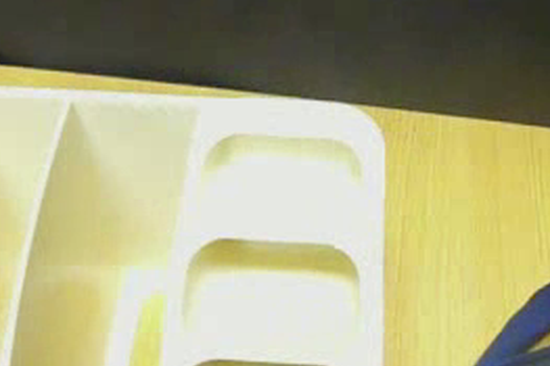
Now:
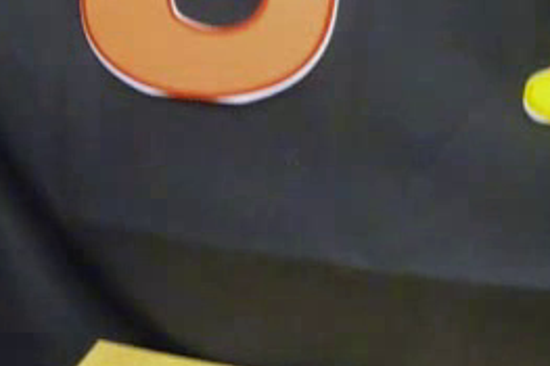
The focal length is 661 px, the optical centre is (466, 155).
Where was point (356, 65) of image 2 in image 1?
out of view
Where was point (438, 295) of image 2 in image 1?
out of view
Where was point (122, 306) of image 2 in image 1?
out of view
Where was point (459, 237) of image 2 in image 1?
out of view
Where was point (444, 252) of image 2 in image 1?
out of view
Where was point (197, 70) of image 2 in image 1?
out of view
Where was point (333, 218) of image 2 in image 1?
out of view
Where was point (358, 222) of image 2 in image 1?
out of view
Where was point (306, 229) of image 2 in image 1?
out of view
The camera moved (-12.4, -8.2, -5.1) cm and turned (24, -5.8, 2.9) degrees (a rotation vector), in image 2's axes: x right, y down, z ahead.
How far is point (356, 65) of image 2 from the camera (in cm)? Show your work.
Same point in image 1: out of view, so can't triangulate
Depth by eye ≈ 54.3 cm
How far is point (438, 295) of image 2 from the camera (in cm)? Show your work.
Same point in image 1: out of view, so can't triangulate
Depth by eye ≈ 62.3 cm
